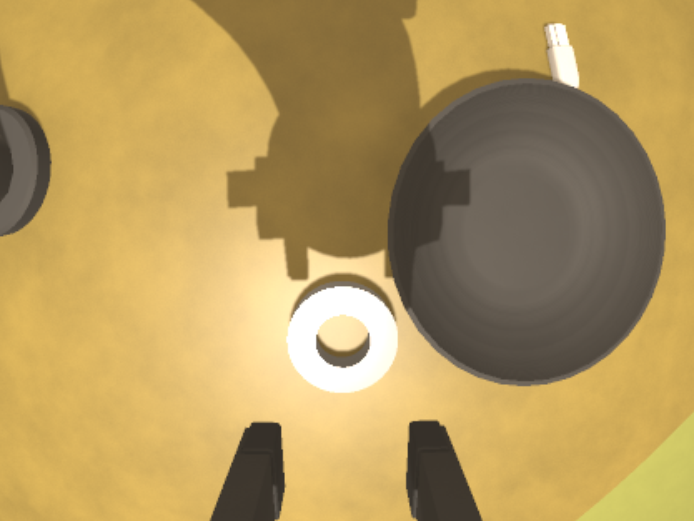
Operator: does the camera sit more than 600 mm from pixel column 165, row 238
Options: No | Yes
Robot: No
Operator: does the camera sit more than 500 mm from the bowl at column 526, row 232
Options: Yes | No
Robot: No
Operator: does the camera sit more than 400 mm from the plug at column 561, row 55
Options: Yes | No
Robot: No
